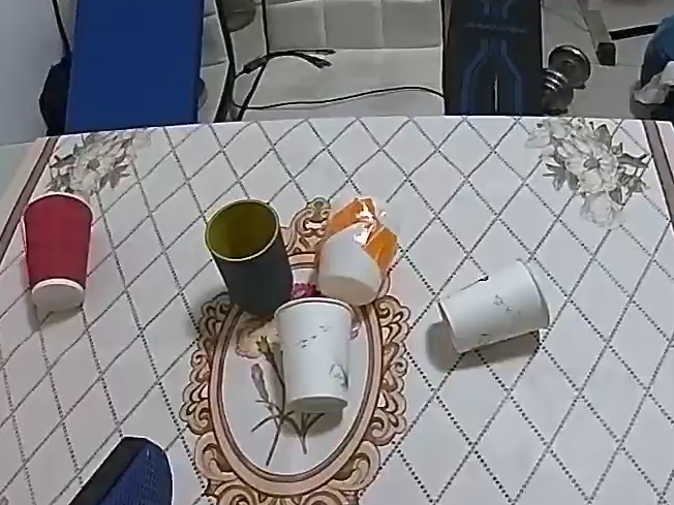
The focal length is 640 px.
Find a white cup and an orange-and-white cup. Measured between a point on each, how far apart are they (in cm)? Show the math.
White cup: pixel (316, 352), depth ≈ 55.4 cm
Orange-and-white cup: pixel (360, 252), depth ≈ 61.5 cm
Gap across the image ≈ 9.5 cm
Depth gap = 61.5 - 55.4 = 6.1 cm
Distance = √(gap across the image² + depth gap²) = √(9.5² + 6.1²) = 11.3 cm
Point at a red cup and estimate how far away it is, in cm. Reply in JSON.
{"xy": [58, 249], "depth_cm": 61.4}
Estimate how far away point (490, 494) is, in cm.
53.9
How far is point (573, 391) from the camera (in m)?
0.599
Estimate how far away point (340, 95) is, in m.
1.329
